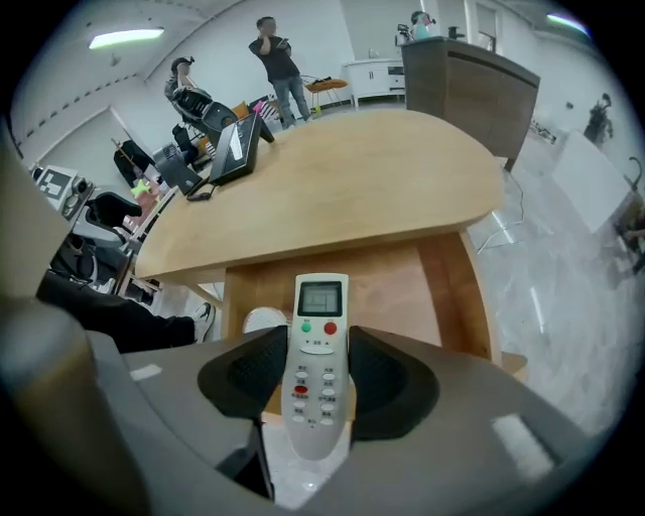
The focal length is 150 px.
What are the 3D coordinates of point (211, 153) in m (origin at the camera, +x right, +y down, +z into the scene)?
(-2.215, -2.023, 2.390)

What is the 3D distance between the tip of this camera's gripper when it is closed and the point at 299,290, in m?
0.027

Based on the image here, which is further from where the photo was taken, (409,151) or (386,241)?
(409,151)

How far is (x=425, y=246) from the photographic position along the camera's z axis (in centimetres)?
21.6

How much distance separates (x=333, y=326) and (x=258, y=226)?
0.151 m

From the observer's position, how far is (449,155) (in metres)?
0.167

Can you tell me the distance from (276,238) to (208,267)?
0.370 feet

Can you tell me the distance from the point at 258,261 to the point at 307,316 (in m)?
0.099

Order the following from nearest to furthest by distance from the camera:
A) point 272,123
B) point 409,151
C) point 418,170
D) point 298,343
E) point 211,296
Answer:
point 298,343, point 418,170, point 409,151, point 211,296, point 272,123

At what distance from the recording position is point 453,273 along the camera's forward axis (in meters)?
0.169

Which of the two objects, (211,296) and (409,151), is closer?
(409,151)

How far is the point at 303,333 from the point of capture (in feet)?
0.310

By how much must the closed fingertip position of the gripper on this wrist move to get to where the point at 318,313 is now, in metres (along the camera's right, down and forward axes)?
(0.006, -0.012, -0.008)

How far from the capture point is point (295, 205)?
187 millimetres

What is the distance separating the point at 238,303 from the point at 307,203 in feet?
0.594

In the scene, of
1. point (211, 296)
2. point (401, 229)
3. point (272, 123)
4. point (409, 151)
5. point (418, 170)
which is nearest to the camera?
point (401, 229)

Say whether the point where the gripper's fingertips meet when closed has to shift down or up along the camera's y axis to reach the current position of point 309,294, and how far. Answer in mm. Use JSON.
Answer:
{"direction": "up", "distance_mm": 24}

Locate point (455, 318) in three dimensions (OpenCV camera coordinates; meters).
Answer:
(0.185, 0.090, 0.161)

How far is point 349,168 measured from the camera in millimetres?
200

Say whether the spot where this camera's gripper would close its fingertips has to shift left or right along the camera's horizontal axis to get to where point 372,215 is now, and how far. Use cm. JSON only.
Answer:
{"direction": "right", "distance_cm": 5.9}

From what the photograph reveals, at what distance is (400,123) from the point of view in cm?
25.7

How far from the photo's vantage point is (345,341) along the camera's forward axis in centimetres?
8.9

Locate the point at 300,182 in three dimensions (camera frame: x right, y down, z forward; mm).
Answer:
(-29, -103, 212)

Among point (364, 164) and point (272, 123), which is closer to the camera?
point (364, 164)

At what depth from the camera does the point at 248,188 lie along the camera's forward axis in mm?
252

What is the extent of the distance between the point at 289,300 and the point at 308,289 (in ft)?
0.496

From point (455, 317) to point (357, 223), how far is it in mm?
191
